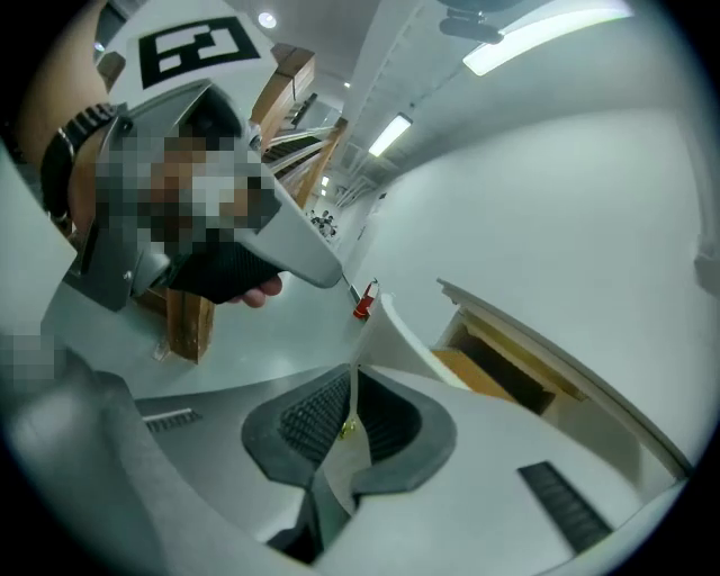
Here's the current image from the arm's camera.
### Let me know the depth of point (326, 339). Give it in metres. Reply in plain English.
From the lens, point (326, 339) is about 1.58 m away.

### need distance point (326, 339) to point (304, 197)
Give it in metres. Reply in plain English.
Point (326, 339) and point (304, 197) sit about 2.04 m from each other.

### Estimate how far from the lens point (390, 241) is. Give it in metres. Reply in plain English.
Point (390, 241) has a depth from the camera of 2.22 m.

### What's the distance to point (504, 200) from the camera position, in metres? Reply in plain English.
The distance between the camera and point (504, 200) comes out to 0.84 m.

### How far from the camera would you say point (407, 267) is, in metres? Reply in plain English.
Measured from the camera, point (407, 267) is 1.65 m away.

